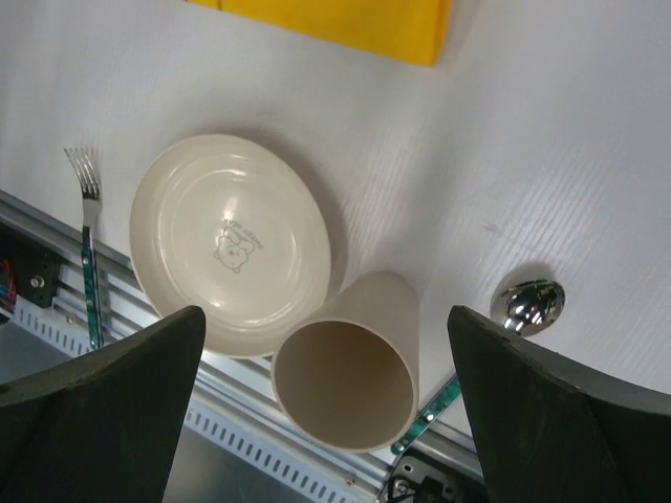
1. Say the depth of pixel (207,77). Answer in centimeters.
34.2 centimeters
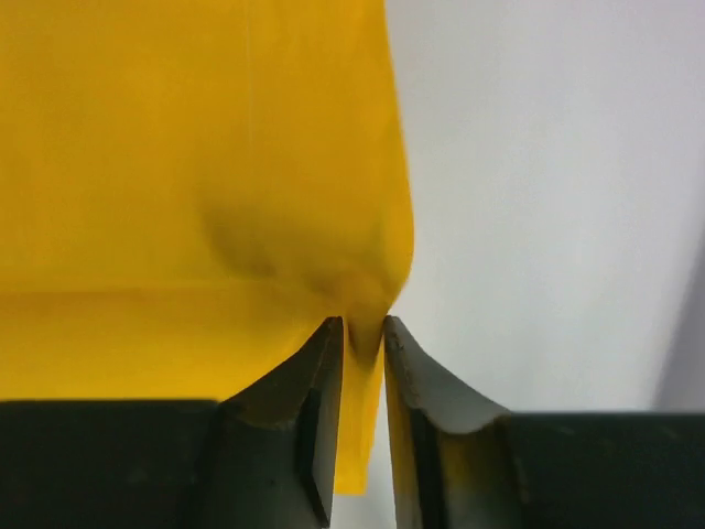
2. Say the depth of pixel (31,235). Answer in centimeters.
13.6 centimeters
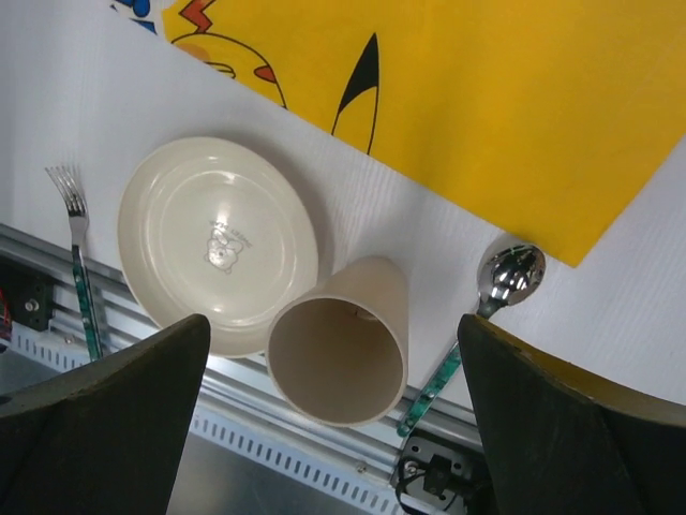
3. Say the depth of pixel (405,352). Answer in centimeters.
23.7 centimeters
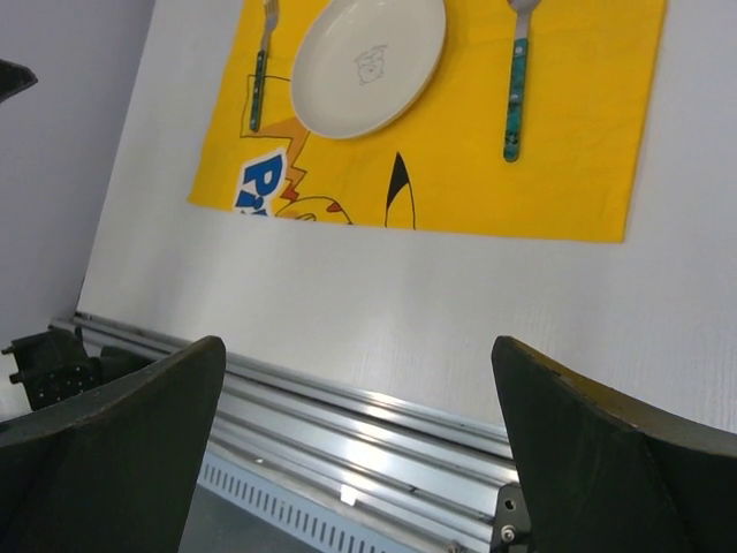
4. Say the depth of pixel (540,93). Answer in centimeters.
39.6 centimeters
